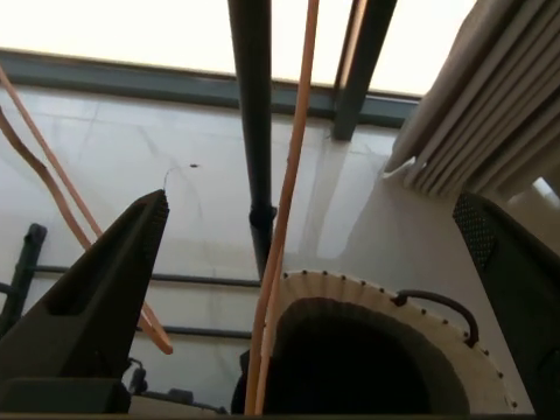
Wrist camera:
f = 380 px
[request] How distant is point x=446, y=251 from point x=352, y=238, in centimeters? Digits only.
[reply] 29.6
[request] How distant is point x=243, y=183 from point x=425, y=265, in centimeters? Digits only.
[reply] 60.4
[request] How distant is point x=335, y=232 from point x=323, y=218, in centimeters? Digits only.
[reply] 5.5
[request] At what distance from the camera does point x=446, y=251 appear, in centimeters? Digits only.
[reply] 116.4
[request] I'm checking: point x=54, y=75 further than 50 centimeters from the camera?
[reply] Yes.
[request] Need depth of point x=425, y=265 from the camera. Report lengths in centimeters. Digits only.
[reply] 114.8
